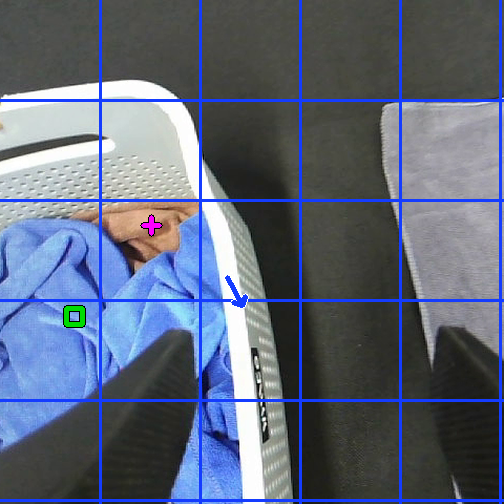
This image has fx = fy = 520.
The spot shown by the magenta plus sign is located 351 mm from the end effector's fingertips.
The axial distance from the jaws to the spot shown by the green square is 246 mm.
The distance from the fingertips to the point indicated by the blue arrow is 188 mm.
